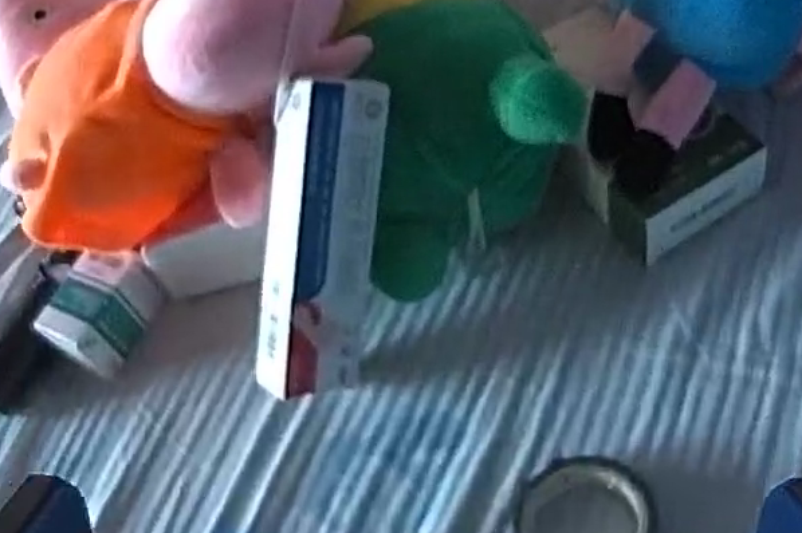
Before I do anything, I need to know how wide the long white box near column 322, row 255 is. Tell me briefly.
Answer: The long white box near column 322, row 255 is approximately 1.8 inches in width.
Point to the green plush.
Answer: column 456, row 121
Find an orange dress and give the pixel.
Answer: column 134, row 94
